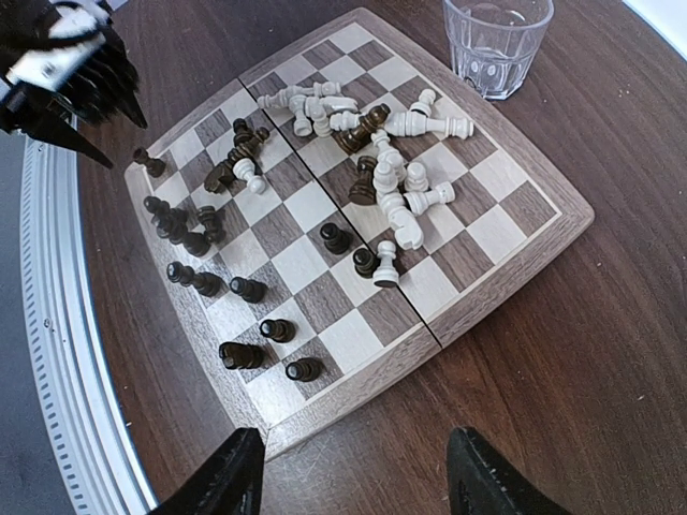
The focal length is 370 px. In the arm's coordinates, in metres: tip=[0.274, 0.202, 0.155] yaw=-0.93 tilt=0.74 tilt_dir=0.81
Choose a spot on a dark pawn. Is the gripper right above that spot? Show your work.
Dark pawn: at (304, 370)
Spot straight below the gripper: (388, 403)
Gap right in the picture: about -0.046 m
Gap up in the picture: about 0.023 m
Picture right, in the arm's axes = (cos(yaw), sin(yaw)) = (cos(-0.93), sin(-0.93)) = (0.598, -0.802)
Picture up, in the arm's axes = (-sin(yaw), cos(yaw)) = (0.802, 0.598)
Move = gap right * picture right + gap up * picture up = -0.046 * (0.598, -0.802) + 0.023 * (0.802, 0.598) = (-0.009, 0.051) m
New position = tip + move = (0.274, 0.202) + (-0.009, 0.051) = (0.265, 0.253) m
Length of the move = sqrt((-0.009)^2 + 0.051^2) = 0.052 m
Lined up (within 0.02 m)? 0.052 >= 0.02, so no
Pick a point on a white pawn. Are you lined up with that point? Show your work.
White pawn: at (244, 168)
Spot straight below the gripper: (388, 403)
Gap right in the picture: about -0.094 m
Gap up in the picture: about 0.164 m
Picture right, in the arm's axes = (cos(yaw), sin(yaw)) = (cos(-0.93), sin(-0.93)) = (0.598, -0.802)
Picture up, in the arm's axes = (-sin(yaw), cos(yaw)) = (0.802, 0.598)
Move = gap right * picture right + gap up * picture up = -0.094 * (0.598, -0.802) + 0.164 * (0.802, 0.598) = (0.075, 0.173) m
New position = tip + move = (0.274, 0.202) + (0.075, 0.173) = (0.349, 0.375) m
Length of the move = sqrt(0.075^2 + 0.173^2) = 0.189 m
Lined up (within 0.02 m)? 0.189 >= 0.02, so no
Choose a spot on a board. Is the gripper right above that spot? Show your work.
Board: at (516, 214)
Spot straight below the gripper: (388, 403)
Gap right in the picture: about 0.093 m
Gap up in the picture: about 0.116 m
Picture right, in the arm's axes = (cos(yaw), sin(yaw)) = (cos(-0.93), sin(-0.93)) = (0.598, -0.802)
Picture up, in the arm's axes = (-sin(yaw), cos(yaw)) = (0.802, 0.598)
Move = gap right * picture right + gap up * picture up = 0.093 * (0.598, -0.802) + 0.116 * (0.802, 0.598) = (0.149, -0.005) m
New position = tip + move = (0.274, 0.202) + (0.149, -0.005) = (0.423, 0.197) m
Length of the move = sqrt(0.149^2 + (-0.005)^2) = 0.149 m
Lined up (within 0.02 m)? 0.149 >= 0.02, so no
